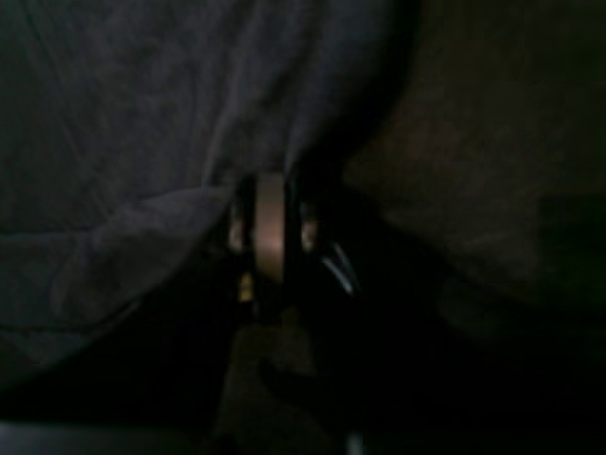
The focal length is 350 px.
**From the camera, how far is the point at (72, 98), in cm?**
Approximately 15.7cm.

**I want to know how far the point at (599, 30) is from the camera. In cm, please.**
7.5cm or so.

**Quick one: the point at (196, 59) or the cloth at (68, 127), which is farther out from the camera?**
The cloth at (68, 127) is the more distant one.

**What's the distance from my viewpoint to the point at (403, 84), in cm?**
It's 9.5cm away.

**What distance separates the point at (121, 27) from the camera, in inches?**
Roughly 5.3in.

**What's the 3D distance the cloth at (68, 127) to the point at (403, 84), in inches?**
6.2in

